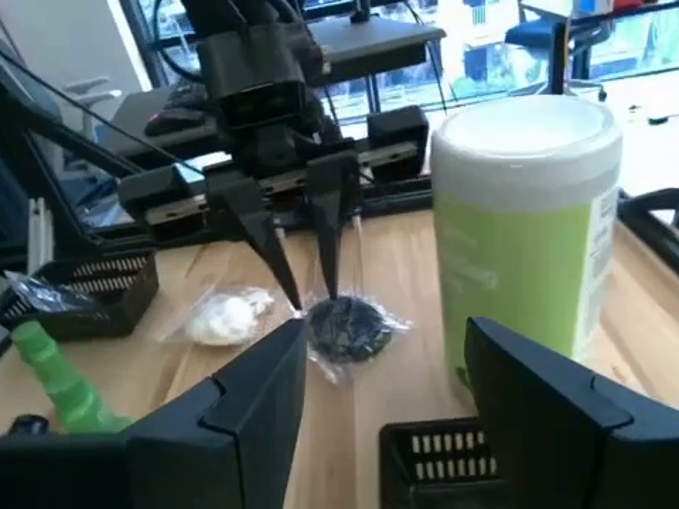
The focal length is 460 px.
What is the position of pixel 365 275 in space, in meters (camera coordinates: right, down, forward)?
(0.030, 0.024, 0.526)

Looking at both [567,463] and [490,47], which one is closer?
[567,463]

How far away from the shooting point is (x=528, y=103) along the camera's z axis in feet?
0.88

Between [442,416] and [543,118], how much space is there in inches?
8.97

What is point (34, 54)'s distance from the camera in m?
3.05

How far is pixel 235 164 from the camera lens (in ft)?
0.84

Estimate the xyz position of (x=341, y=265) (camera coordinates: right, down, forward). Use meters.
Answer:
(0.003, 0.013, 0.552)

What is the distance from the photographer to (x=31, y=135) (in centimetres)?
58.5

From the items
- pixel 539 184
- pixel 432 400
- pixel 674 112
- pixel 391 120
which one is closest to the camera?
pixel 539 184

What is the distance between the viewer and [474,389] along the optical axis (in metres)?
0.10

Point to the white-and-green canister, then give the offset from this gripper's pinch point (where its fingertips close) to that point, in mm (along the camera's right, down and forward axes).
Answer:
(532, 225), offset (88, -34, 127)

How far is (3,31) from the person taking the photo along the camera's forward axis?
295.0 cm

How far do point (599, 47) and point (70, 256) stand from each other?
3.68 metres

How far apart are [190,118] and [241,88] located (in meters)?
0.80

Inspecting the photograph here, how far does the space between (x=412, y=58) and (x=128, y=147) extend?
2.036 feet

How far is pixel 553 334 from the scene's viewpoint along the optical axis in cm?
27.7

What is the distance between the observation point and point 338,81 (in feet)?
3.19

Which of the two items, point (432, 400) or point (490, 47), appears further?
point (490, 47)
